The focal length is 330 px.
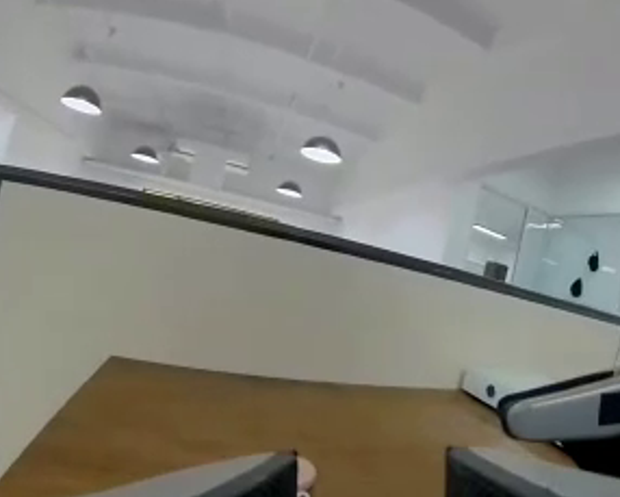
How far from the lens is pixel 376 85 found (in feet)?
13.737

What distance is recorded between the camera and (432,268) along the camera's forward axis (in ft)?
2.149

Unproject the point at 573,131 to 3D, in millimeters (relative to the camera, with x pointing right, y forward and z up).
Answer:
(1906, 1921, 962)

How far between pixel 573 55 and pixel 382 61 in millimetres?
2300

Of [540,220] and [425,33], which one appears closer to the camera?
[425,33]

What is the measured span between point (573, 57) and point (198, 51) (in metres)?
4.215

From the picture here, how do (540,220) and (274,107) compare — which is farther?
(274,107)

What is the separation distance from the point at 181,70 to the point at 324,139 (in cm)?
233.5

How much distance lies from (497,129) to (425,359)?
3.014 meters

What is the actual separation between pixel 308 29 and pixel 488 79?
6.927ft

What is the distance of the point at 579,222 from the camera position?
3464mm

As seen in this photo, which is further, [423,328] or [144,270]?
[423,328]

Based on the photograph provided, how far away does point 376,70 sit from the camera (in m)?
4.001

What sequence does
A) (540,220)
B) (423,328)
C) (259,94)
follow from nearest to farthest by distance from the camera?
1. (423,328)
2. (540,220)
3. (259,94)

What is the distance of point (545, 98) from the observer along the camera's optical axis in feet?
7.387

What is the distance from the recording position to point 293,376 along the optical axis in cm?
58.6

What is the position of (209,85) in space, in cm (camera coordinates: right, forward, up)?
(-152.2, 469.8, 237.8)

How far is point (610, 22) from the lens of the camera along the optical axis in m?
1.653

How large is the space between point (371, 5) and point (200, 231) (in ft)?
12.041

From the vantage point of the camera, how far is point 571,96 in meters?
1.982

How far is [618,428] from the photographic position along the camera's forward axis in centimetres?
11.4

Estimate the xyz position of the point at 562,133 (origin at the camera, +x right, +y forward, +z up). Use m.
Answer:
(1.886, 2.021, 0.969)

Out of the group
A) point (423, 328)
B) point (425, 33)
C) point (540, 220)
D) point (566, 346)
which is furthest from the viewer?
point (540, 220)
